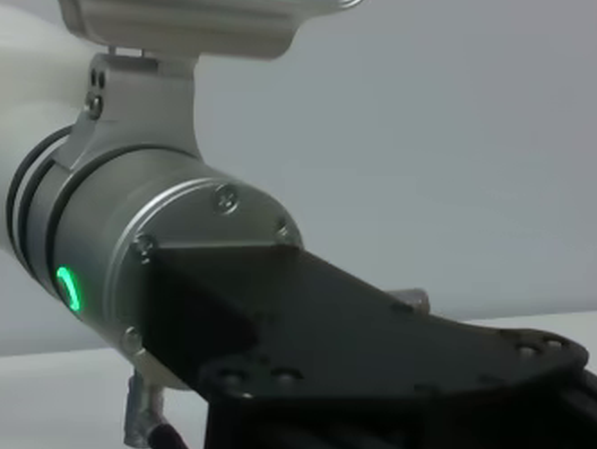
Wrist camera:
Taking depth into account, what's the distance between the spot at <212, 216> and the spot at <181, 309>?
3cm.
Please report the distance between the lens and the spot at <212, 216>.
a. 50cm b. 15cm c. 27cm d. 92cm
c.
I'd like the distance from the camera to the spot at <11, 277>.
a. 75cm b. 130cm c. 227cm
a.
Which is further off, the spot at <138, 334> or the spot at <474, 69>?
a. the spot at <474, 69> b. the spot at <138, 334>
a.
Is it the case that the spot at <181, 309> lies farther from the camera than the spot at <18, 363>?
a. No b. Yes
a.
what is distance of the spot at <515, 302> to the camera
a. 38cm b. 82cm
b.
